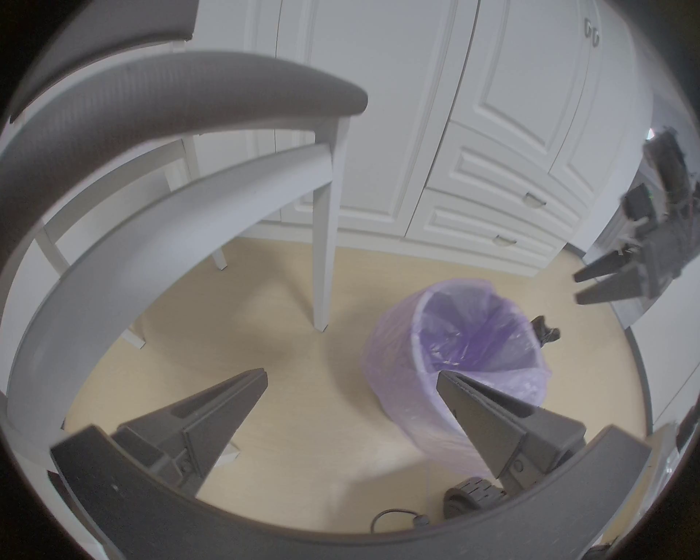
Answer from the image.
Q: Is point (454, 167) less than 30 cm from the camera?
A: no
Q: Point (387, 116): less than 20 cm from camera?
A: no
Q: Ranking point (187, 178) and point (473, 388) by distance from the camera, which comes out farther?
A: I'd go with point (187, 178).
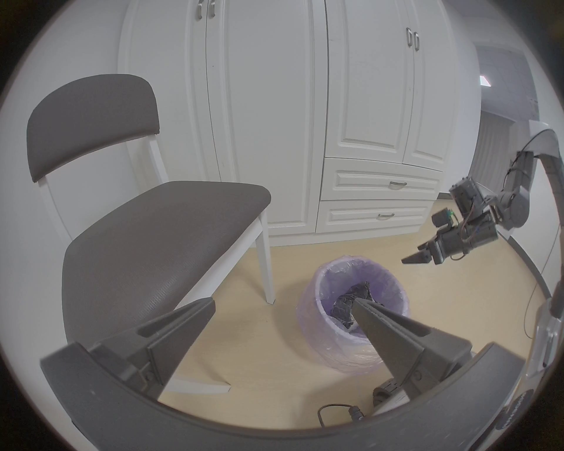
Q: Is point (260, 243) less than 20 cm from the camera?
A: no
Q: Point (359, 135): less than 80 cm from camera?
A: yes
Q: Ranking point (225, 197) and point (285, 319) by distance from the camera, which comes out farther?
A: I'd go with point (285, 319).
